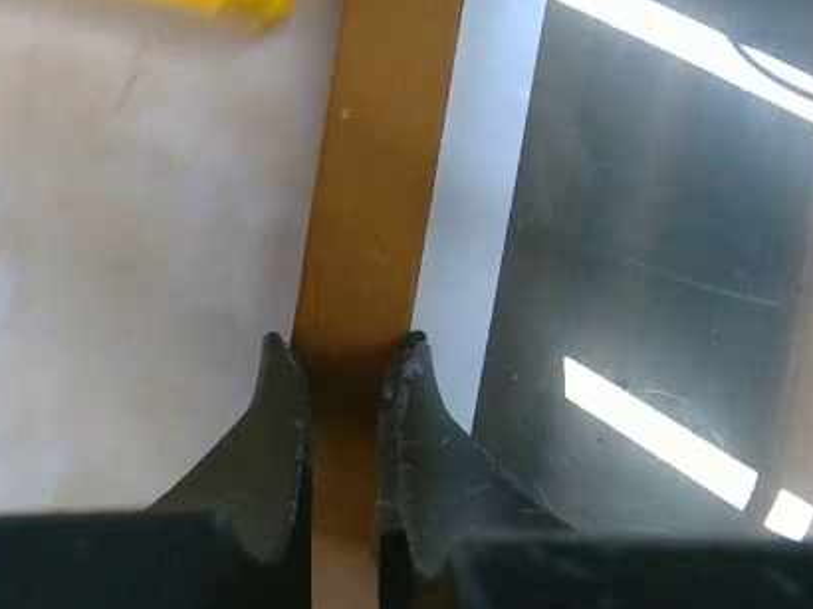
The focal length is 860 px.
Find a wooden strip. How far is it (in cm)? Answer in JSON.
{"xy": [389, 72], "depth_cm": 12.8}
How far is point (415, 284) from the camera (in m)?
0.128
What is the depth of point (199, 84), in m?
0.160
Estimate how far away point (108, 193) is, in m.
0.164
